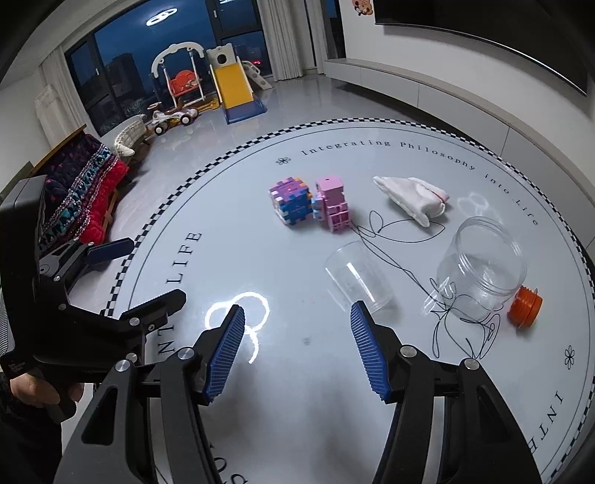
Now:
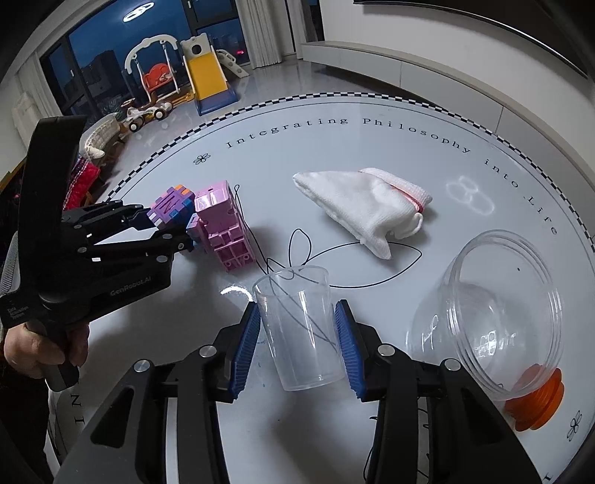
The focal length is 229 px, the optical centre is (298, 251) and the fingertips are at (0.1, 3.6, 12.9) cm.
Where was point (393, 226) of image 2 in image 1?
[429, 209]
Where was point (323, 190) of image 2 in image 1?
[392, 187]
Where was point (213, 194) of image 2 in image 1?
[332, 181]
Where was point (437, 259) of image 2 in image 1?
[453, 231]
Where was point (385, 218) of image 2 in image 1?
[426, 204]
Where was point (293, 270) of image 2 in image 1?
[375, 232]
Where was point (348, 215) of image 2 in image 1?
[406, 201]
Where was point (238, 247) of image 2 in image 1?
[344, 216]
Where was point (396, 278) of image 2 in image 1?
[431, 239]
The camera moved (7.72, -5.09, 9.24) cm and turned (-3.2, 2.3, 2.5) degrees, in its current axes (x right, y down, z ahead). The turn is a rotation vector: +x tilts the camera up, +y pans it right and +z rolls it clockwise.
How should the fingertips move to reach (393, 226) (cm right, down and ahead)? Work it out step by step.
Same point in image 1: (429, 209)
Lens distortion: too large to triangulate
Depth by eye: about 13.2 cm
Right of the camera: about 5.9 cm
Down from the camera: about -1.5 cm
Offset = (right, down, depth) - fingertips = (5.9, -1.5, 13.2) - (0.1, 3.6, 12.9) = (5.8, -5.1, 0.3) cm
Between the fingers? no
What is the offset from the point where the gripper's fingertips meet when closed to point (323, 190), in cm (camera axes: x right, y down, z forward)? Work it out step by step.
Same point in image 1: (392, 187)
Lens distortion: too large to triangulate
Depth by eye: about 14.2 cm
Right of the camera = (x - centre x) * depth / focal length = (323 - 298) * 14.2 / 229 = 1.6 cm
Down from the camera = (y - centre y) * depth / focal length = (190 - 251) * 14.2 / 229 = -3.8 cm
Offset = (right, down, depth) - fingertips = (1.6, -3.8, 14.2) - (0.1, 3.6, 12.9) = (1.5, -7.4, 1.3) cm
Between the fingers? no
